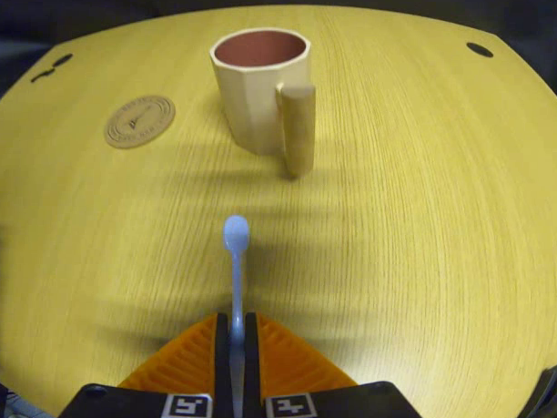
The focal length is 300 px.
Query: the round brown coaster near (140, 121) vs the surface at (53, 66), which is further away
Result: the surface at (53, 66)
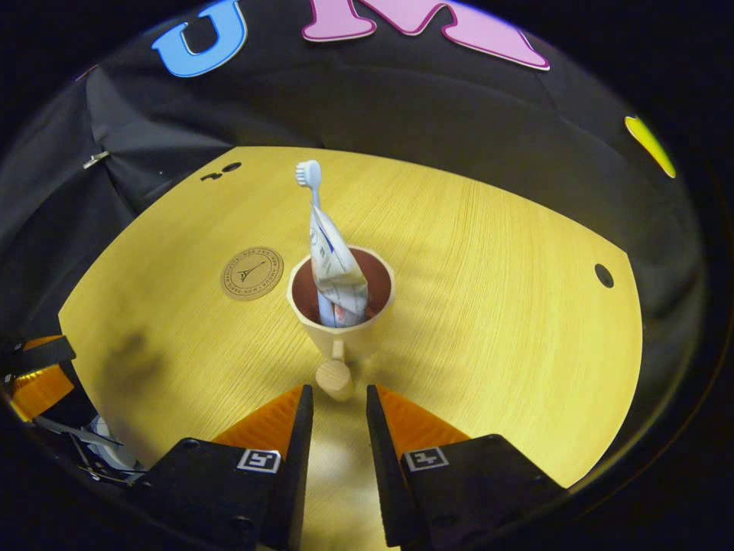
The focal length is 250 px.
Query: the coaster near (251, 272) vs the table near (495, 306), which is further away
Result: the coaster
